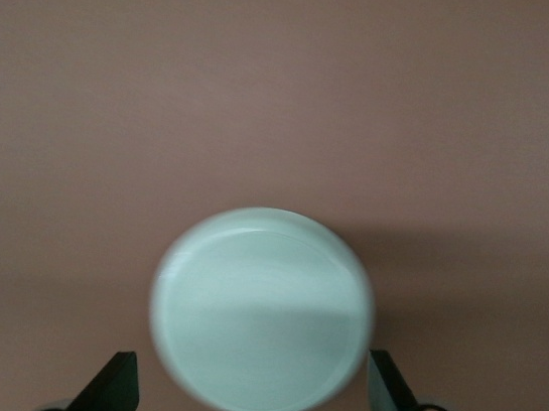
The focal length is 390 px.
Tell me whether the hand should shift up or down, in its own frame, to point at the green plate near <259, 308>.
down
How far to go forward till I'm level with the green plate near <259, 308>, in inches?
5.7
